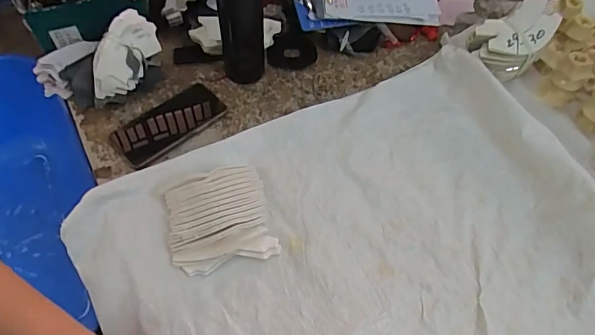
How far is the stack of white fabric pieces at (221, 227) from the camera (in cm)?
54.6
